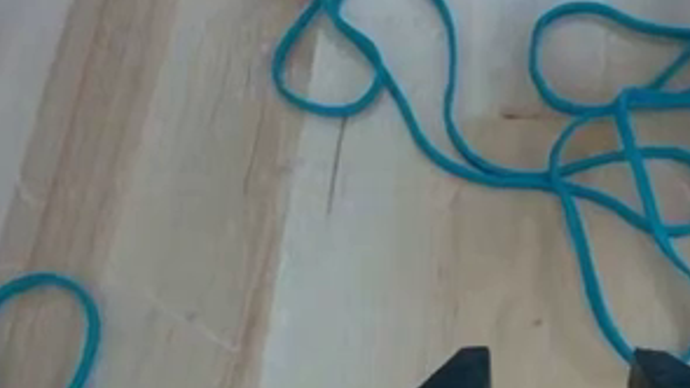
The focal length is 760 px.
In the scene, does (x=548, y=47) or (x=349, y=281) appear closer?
(x=349, y=281)

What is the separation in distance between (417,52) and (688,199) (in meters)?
0.09

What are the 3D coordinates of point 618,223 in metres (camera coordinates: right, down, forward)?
(0.074, 0.008, 0.198)

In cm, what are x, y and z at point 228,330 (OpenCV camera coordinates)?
(-2.8, 3.4, 19.5)

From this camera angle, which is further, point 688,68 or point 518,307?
point 688,68

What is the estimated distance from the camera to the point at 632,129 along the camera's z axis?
8.34 inches

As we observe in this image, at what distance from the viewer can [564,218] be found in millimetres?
200

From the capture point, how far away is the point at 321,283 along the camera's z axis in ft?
0.65

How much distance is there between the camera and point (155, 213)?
0.21 meters

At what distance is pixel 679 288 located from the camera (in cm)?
18.6

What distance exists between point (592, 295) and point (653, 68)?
80 millimetres

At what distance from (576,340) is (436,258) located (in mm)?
42

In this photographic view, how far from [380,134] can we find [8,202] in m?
0.10

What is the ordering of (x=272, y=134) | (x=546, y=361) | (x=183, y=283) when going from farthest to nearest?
1. (x=272, y=134)
2. (x=183, y=283)
3. (x=546, y=361)

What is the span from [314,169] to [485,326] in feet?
0.21

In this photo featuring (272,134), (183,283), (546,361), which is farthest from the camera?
(272,134)

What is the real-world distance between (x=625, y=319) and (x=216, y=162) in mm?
118

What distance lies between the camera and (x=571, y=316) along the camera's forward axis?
0.19 meters

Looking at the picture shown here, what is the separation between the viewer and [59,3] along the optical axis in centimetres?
25.6

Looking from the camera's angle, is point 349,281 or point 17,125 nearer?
point 349,281

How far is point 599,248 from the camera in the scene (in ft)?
0.64

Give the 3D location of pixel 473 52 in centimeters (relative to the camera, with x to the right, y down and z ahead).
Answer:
(3.9, -4.3, 23.3)

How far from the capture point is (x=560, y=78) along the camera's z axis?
0.736 ft
